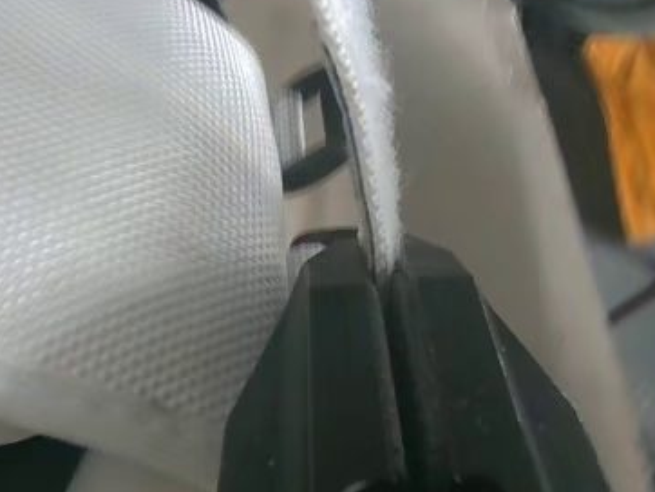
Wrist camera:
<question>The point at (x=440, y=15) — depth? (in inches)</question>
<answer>~12.1 inches</answer>
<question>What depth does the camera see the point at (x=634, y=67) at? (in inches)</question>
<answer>~41.0 inches</answer>
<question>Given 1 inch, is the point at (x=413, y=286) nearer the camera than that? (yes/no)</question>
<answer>No</answer>
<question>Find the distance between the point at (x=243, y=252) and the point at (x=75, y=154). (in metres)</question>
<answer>~0.025 metres</answer>
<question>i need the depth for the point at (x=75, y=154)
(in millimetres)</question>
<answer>~91 millimetres</answer>
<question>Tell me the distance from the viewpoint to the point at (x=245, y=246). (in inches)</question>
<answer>~3.8 inches</answer>
